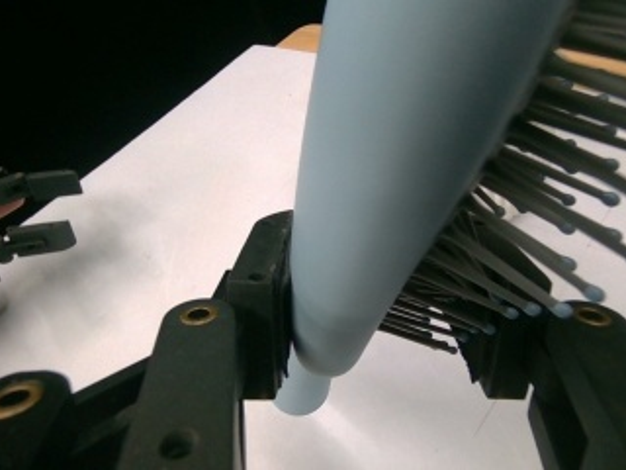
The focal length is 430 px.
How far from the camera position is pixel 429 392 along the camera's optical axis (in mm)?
229

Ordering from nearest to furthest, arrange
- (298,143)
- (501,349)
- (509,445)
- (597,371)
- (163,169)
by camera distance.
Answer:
(597,371), (501,349), (509,445), (298,143), (163,169)

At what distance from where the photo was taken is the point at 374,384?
24.3cm

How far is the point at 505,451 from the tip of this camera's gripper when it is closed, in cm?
15.3

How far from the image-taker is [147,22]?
1066 millimetres

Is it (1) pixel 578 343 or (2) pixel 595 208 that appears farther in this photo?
(2) pixel 595 208

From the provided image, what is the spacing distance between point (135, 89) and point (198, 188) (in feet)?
2.64

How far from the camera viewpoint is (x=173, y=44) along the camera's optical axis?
1.14 metres

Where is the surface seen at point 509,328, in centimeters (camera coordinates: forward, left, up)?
(7.6, -3.6, -1.7)

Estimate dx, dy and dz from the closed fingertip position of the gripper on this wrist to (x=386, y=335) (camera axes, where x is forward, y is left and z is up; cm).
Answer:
(14.8, -3.1, -5.6)

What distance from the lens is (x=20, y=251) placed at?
0.33m

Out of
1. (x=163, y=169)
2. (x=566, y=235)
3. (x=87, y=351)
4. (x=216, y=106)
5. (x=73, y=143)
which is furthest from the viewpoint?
(x=73, y=143)

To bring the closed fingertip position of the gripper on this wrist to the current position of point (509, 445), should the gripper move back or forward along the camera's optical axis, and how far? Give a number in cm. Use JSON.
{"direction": "forward", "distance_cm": 8.9}

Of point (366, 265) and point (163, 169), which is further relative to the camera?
point (163, 169)

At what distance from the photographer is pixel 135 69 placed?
1076mm

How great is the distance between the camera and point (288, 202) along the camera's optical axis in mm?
375

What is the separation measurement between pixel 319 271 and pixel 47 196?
16.26 inches

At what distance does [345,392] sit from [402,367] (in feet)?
0.12

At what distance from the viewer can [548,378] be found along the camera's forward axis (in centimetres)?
7.0

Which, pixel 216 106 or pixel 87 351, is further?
pixel 216 106

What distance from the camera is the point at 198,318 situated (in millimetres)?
75

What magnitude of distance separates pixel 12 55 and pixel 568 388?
3.683ft

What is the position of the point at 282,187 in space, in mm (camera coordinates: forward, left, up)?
(391, 27, 44)

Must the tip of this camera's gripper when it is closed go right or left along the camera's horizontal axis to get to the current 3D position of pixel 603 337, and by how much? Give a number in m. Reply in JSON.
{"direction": "right", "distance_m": 0.030}

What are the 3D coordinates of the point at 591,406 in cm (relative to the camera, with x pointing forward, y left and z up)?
(5.4, -3.7, -2.3)

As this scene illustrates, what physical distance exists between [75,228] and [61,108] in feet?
2.19

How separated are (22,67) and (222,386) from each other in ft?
3.60
